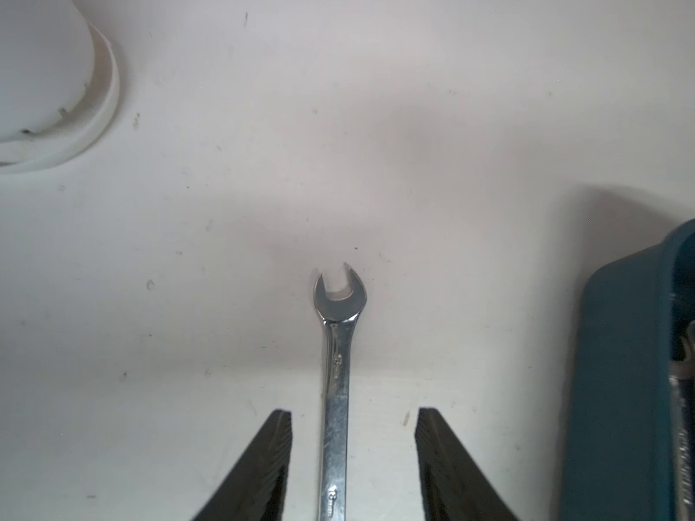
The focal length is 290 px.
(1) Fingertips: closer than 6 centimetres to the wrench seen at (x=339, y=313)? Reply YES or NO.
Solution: NO
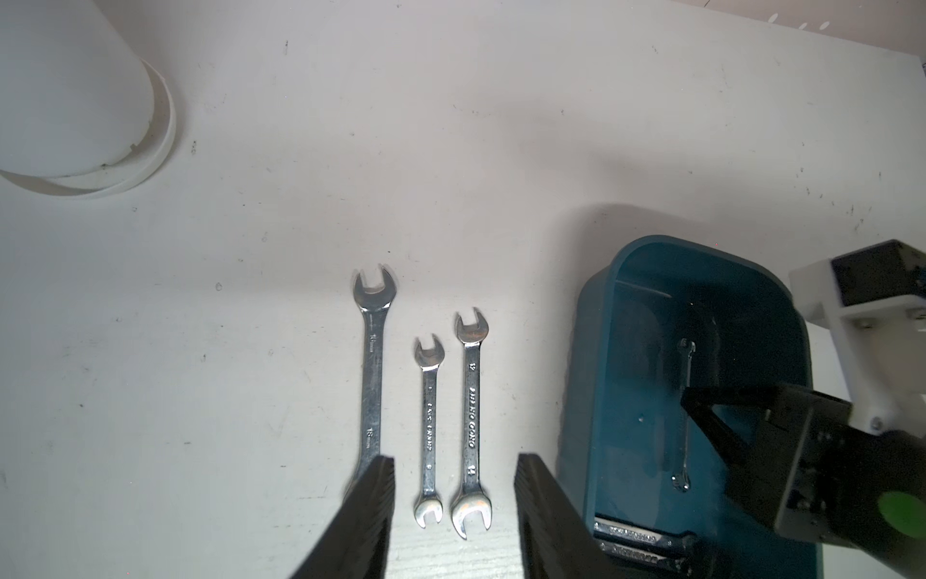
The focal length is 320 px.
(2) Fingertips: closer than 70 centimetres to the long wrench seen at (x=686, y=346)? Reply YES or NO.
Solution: YES
